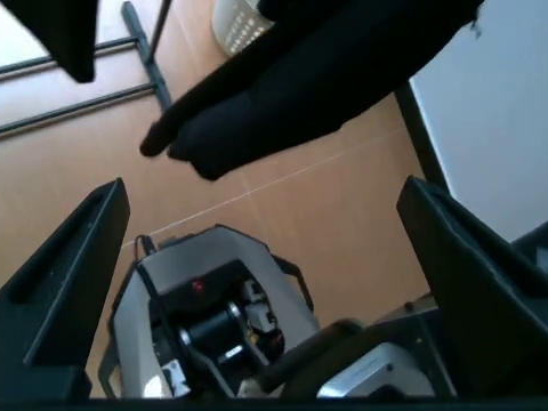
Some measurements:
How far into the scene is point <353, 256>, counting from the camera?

149.2 centimetres.

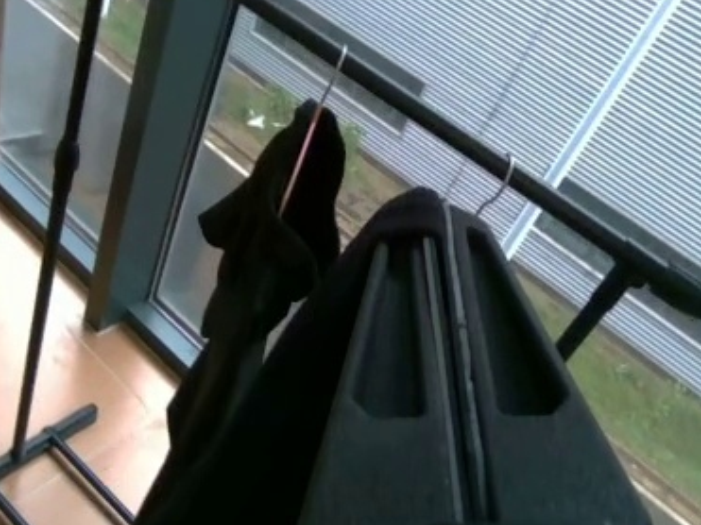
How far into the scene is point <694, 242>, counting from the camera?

95.0 centimetres.

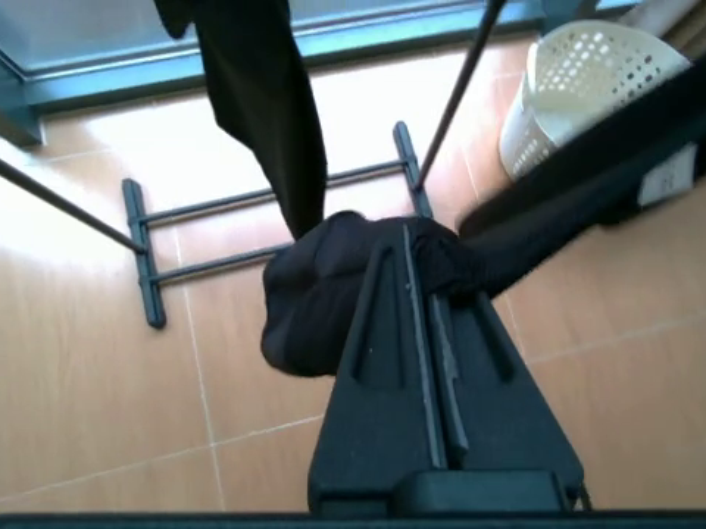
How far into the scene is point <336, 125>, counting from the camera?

138.0 centimetres.

